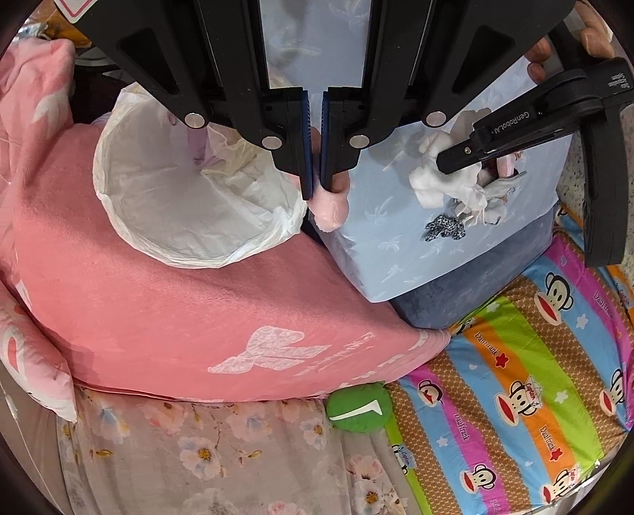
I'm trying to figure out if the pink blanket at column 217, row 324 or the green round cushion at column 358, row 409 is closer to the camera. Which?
The pink blanket
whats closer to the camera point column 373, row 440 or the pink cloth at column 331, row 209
The pink cloth at column 331, row 209
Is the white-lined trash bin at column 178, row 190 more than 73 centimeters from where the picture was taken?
Nope
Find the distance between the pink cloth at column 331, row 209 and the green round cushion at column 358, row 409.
126.8 centimeters
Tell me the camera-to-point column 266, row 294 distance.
39.4 centimeters
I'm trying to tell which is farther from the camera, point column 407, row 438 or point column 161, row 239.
Point column 407, row 438
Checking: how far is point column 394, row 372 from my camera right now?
104.6 centimeters
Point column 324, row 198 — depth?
11.9 centimeters
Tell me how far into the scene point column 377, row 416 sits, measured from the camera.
103.7 centimeters
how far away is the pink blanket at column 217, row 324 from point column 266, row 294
10.0 centimeters
